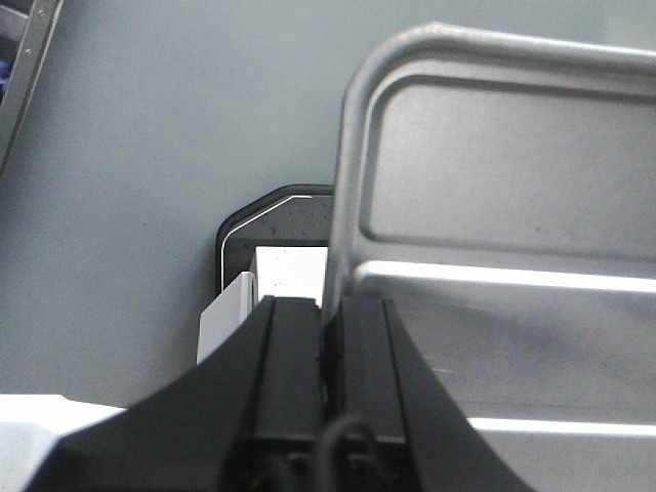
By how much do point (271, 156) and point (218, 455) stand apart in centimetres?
87.4

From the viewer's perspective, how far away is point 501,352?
141mm

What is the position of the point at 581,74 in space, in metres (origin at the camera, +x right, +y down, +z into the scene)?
(0.069, -0.039, 0.134)

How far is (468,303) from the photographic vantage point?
0.138 m

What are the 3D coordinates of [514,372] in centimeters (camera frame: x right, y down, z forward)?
(5.6, 4.2, 14.4)

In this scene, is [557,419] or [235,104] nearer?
[557,419]

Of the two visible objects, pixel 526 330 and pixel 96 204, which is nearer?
pixel 526 330

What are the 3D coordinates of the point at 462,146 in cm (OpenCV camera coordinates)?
(3.8, -2.0, 13.2)

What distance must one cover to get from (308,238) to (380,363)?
0.869 m

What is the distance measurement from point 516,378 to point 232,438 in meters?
0.103

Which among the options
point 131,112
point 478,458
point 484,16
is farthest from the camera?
point 484,16

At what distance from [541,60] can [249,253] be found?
0.831 m

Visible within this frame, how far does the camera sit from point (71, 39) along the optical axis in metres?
0.963

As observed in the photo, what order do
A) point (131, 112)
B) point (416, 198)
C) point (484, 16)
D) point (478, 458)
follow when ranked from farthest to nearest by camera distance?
point (484, 16) → point (131, 112) → point (416, 198) → point (478, 458)

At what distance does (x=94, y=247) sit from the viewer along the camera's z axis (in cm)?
95.5

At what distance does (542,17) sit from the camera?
3.861 ft

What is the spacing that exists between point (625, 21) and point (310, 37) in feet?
2.797

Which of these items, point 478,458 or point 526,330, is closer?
point 478,458

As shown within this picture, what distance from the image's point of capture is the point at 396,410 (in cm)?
8.0

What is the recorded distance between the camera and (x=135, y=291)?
104.7cm

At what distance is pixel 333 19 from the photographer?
959 millimetres

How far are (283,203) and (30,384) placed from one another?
0.720 metres

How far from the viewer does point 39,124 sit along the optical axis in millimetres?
995
